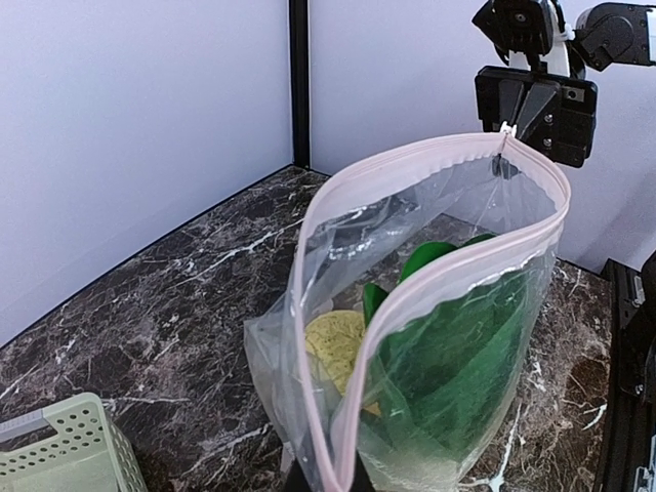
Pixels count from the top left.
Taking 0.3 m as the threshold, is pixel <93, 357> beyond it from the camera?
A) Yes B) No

A

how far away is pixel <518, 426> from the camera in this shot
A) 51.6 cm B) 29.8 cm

B

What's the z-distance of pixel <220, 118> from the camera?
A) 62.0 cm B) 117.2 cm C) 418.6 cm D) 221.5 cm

A

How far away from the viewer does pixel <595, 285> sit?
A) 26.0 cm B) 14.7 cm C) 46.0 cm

C

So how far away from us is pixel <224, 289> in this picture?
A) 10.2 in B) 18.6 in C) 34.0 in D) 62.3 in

B

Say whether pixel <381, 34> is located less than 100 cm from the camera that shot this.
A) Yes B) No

A

